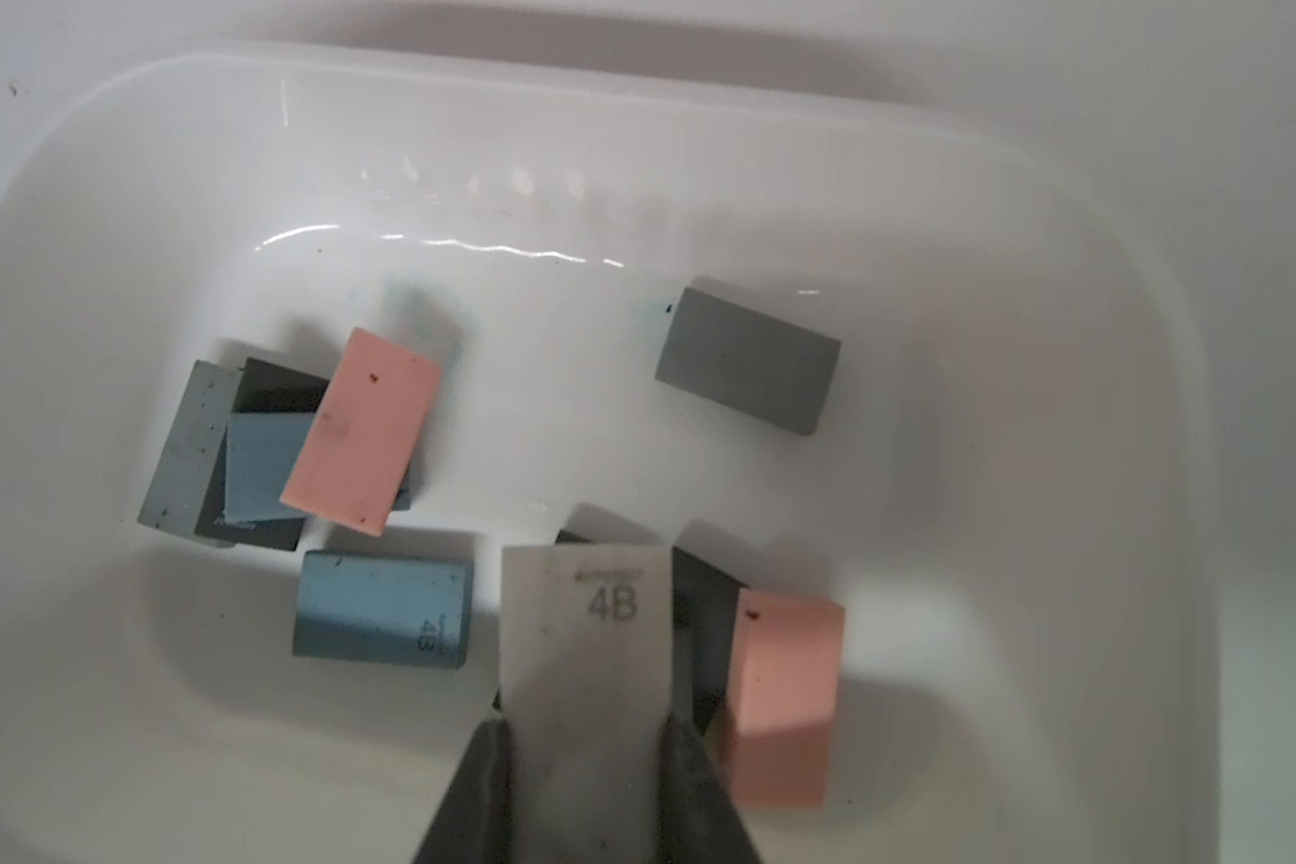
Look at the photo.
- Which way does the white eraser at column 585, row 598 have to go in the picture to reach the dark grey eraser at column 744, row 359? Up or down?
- Up.
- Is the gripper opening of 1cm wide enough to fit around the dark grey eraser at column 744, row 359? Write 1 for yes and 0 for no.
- 0
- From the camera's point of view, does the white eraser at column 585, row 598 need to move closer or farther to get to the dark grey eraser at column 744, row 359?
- Farther.
